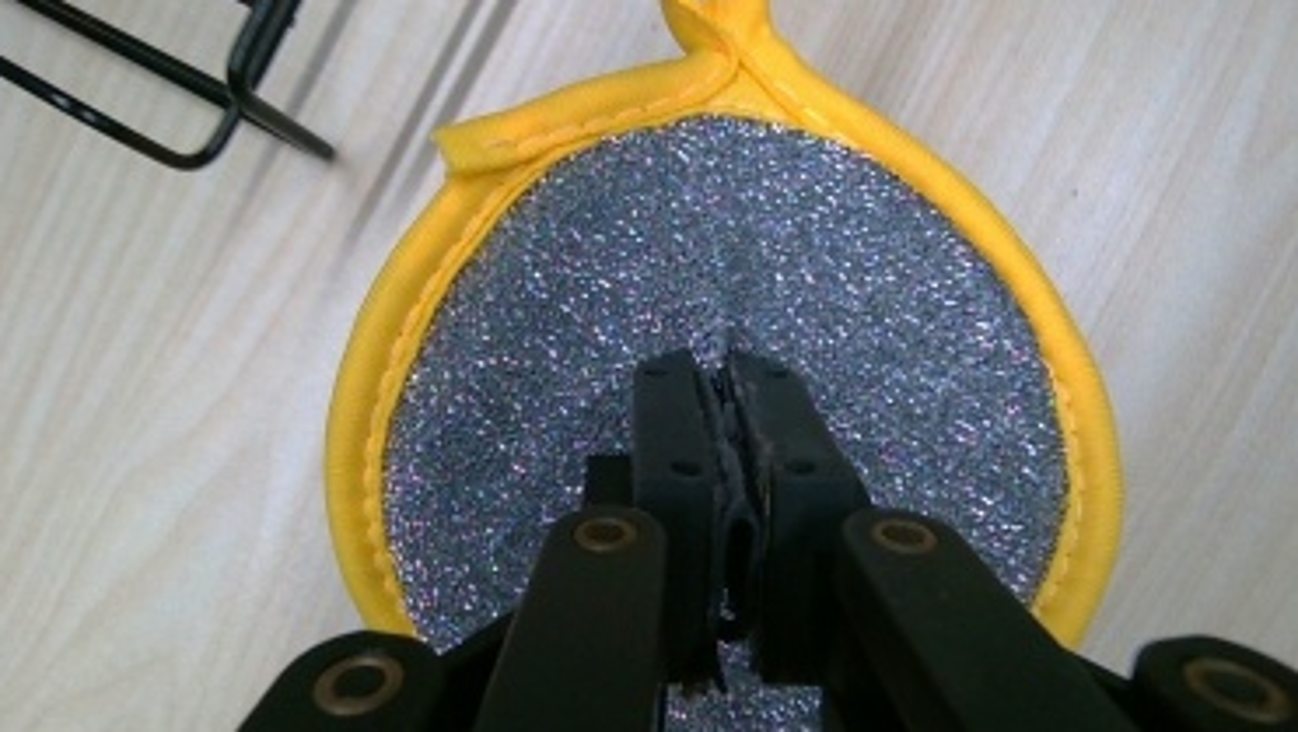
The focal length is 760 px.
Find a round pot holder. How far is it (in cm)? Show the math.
Position in the image: (687, 208)
Edge pixels: (364, 304), (1057, 300)
Size in pixels = √((1057 - 364)² + (304 - 300)²) = 693 px
Actual size ≈ 11.4 cm
Distance = focal length · actual size / size in pixels = 760 · 11.4 / 693 = 12.5 cm
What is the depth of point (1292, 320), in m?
0.164
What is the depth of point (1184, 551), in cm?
16.4
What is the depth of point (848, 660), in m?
0.075
